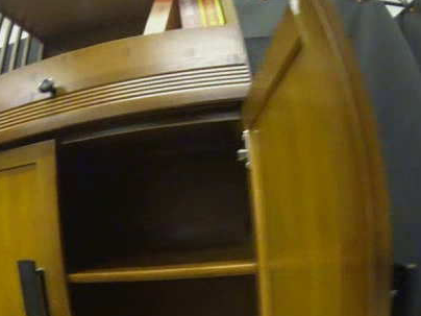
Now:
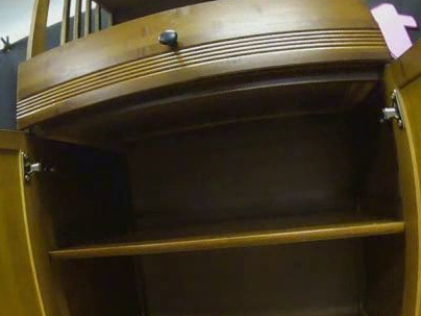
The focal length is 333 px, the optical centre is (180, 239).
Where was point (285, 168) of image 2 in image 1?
[182, 201]
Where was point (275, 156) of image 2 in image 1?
[174, 190]
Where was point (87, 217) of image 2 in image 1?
out of view
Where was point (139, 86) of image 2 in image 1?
[21, 130]
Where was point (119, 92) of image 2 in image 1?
[6, 136]
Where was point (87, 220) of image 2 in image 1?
out of view
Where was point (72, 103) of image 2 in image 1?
out of view
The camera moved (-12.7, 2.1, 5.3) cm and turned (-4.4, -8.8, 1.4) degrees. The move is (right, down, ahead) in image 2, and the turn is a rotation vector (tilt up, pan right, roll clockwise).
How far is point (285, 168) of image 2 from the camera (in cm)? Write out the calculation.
Match in image 1: (182, 201)
Lens distortion: too large to triangulate
Depth by eye ≈ 77.9 cm
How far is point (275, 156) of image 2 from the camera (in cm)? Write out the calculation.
Match in image 1: (174, 190)
Lens distortion: too large to triangulate
Depth by eye ≈ 78.2 cm
